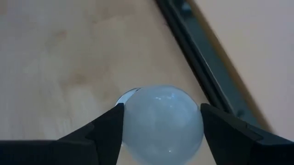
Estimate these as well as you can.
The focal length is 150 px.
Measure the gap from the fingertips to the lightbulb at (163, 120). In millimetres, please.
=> 13
